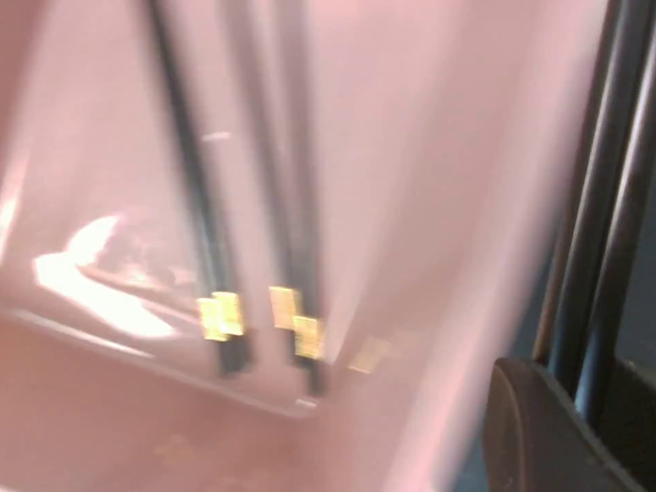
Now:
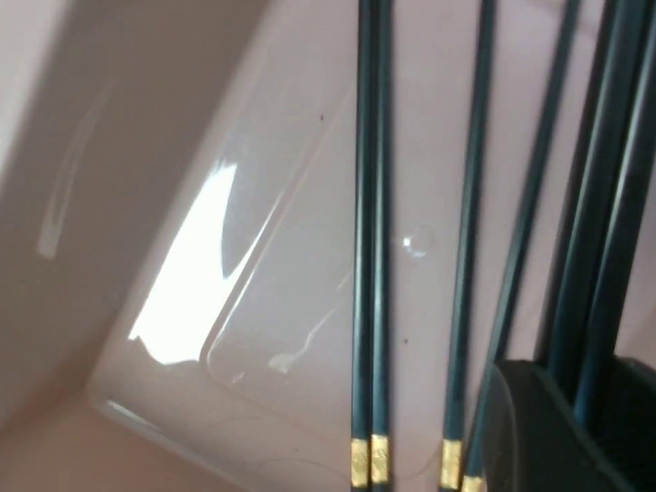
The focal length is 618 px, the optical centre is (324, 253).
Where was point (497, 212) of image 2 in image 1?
[278, 104]
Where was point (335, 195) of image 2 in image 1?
[150, 106]
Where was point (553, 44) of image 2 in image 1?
out of view
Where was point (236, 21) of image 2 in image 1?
out of view
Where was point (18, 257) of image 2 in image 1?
out of view
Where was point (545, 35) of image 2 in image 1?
out of view
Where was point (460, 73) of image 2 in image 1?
out of view
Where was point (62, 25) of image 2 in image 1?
out of view
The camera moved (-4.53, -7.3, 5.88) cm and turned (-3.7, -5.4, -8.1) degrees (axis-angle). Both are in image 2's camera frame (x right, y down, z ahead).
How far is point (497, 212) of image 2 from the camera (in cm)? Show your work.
Match in image 1: (278, 104)
Lens distortion: small
Without the rotation = (278, 104) rotated by (3.7, 5.4, 8.1) degrees = (361, 60)
Parallax in y = 60 - 212 = -152 px
Pixels from centre = 60 - 253 = -193 px
Depth = (focal length · move down - pixels from centre · move ahead) / parallax = (618 · (-7.3) - (-193) · 5.88) / (-152) = (-4511.4 - (-1134.84)) / (-152) = -3376.56 / (-152) = 22.2 cm
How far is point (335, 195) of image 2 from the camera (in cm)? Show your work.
Match in image 1: (150, 106)
Lens distortion: small
Without the rotation = (150, 106) rotated by (3.7, 5.4, 8.1) degrees = (234, 48)
Parallax in y = 48 - 195 = -147 px
Pixels from centre = 48 - 253 = -205 px
Depth = (focal length · move down - pixels from centre · move ahead) / parallax = (618 · (-7.3) - (-205) · 5.88) / (-147) = (-4511.4 - (-1205.4)) / (-147) = -3306 / (-147) = 22.5 cm
